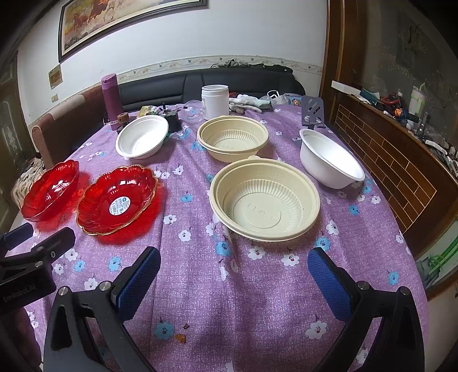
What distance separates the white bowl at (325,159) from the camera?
23.4 centimeters
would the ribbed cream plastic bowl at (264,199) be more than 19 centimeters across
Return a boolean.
false
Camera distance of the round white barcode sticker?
25.7 centimeters
